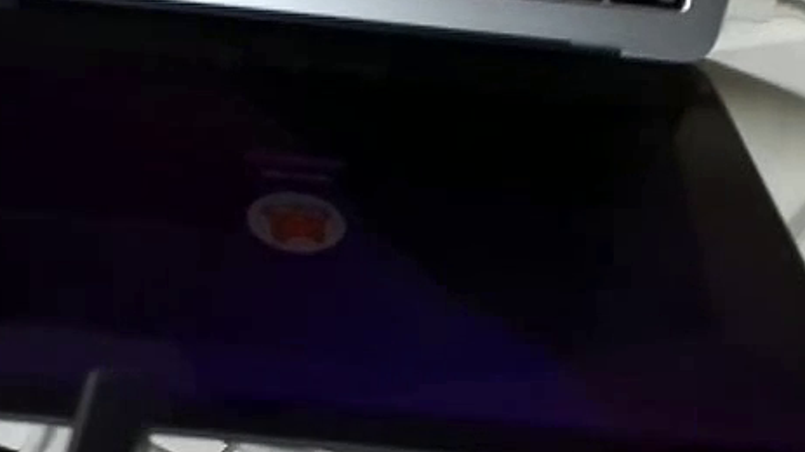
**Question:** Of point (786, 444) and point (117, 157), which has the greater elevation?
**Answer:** Point (786, 444)

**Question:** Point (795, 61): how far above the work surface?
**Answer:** Approx. 0.000 m

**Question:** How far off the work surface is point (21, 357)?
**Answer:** Approx. 0.193 m

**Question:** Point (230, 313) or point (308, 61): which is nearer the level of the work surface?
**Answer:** Point (308, 61)

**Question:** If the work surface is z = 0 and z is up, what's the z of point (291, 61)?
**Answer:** Approx. 0.035 m

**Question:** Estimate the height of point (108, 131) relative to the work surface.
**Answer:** Approx. 0.090 m

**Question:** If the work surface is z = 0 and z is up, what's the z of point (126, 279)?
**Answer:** Approx. 0.159 m

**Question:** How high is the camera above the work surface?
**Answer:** Approx. 0.462 m

